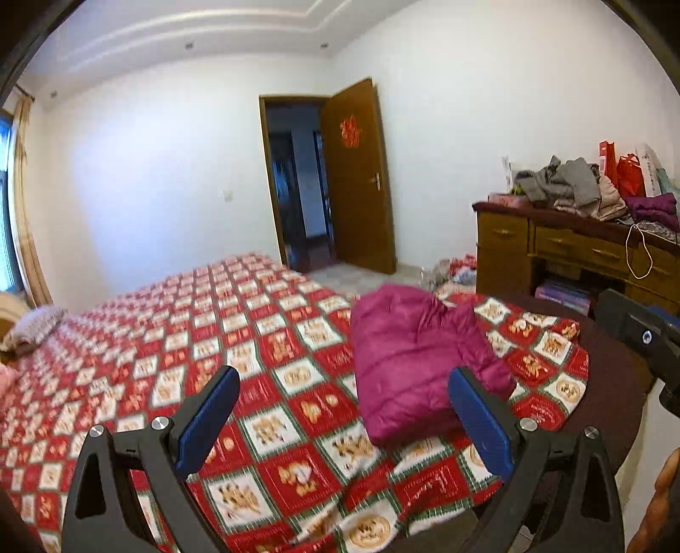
[request] What's the camera depth reading for the red-and-white checked bedspread at pixel 263,353 (millimeters)? No need to be exact.
[reply] approximately 523 millimeters
[request] How far does the surface at 292,347 lie from the point of view of this shot (millimeters)? No need to be exact.
[reply] approximately 531 millimeters
[request] Camera distance of the surface at 141,182 (millimeters)? No need to be exact.
[reply] approximately 1513 millimeters
[request] Please tell me the depth of the surface at 518,324 as seen from the camera. (in millimeters) No need to be exact.
[reply] approximately 447 millimeters
[request] the depth at the surface at 435,154 (millimeters)? No need to be exact.
[reply] approximately 1457 millimeters
[request] Am I right that the surface at 272,233 is closer to the camera than the surface at 371,323, or not?
[reply] no
[request] I'm wondering how far the red-and-white checked bedspread at pixel 263,353 is from the surface at 371,323. (in millimeters) No need to be exact.
[reply] approximately 250 millimeters
[request] What distance separates the surface at 196,104 from the camera (millimeters)? No need to be exact.
[reply] approximately 1559 millimeters
